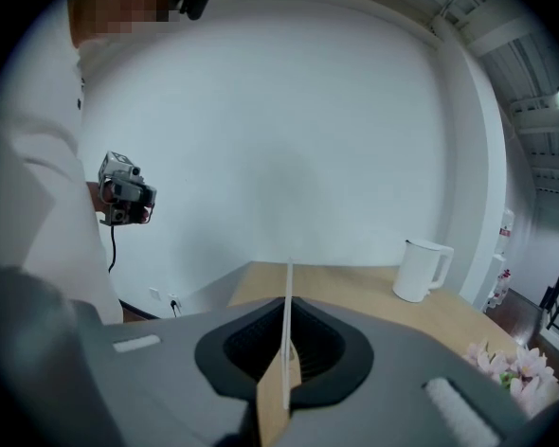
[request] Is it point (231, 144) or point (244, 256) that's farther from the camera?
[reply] point (244, 256)
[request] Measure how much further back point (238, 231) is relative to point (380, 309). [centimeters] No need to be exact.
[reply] 30 centimetres
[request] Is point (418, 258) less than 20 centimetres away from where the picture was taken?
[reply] no
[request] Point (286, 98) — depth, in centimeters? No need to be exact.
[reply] 55 centimetres
